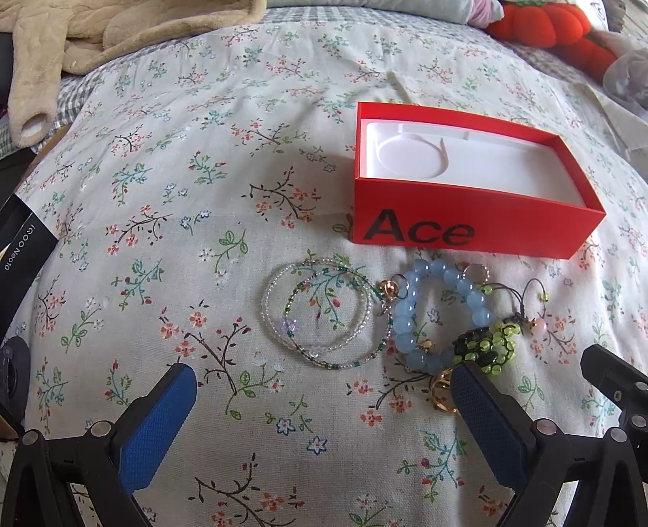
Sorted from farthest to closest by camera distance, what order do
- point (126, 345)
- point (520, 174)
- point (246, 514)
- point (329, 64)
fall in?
point (329, 64), point (520, 174), point (126, 345), point (246, 514)

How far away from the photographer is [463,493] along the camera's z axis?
0.371 feet

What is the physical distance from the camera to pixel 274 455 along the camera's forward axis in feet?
0.418

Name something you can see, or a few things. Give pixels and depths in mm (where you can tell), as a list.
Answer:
- green bead cord bracelet (492, 343)
- beige fleece garment (101, 33)
- open red box (465, 231): 173 mm
- blue bead bracelet (429, 308)
- black phone box (20, 239)

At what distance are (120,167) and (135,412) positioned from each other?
28.1 cm

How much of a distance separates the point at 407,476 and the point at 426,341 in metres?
0.079

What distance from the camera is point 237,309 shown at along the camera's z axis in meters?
0.176

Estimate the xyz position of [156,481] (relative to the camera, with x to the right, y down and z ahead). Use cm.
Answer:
(-9.2, 11.4, 11.3)

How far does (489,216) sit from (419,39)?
403 mm

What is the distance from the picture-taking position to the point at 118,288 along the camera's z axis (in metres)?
0.175

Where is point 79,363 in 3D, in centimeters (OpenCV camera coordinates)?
(-16.9, 6.2, 14.5)

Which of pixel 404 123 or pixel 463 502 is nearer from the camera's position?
pixel 463 502

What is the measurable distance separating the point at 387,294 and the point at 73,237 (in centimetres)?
27.8

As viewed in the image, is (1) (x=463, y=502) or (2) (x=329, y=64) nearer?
(1) (x=463, y=502)

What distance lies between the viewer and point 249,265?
0.190 m

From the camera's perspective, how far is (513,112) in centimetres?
29.8

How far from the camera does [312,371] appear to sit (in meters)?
0.155

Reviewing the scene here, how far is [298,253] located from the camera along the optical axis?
196mm
